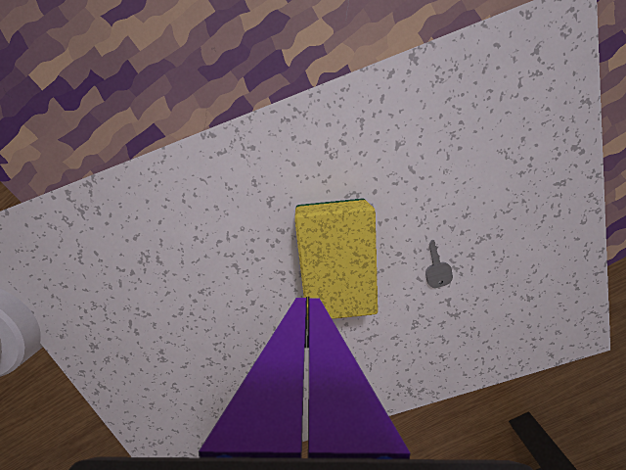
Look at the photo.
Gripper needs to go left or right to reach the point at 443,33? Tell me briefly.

right

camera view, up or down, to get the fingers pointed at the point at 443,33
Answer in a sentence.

Move the hand up.

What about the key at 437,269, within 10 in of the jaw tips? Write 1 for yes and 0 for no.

1

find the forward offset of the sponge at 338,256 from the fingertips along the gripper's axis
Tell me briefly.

About 2.6 in.

